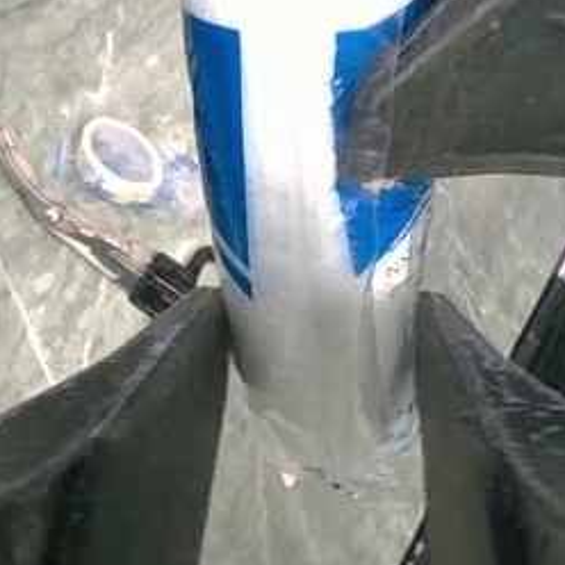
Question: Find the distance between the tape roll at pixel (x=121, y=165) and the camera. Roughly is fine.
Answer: Around 36 cm

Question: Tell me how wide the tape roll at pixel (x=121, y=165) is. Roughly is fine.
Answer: Around 4 cm

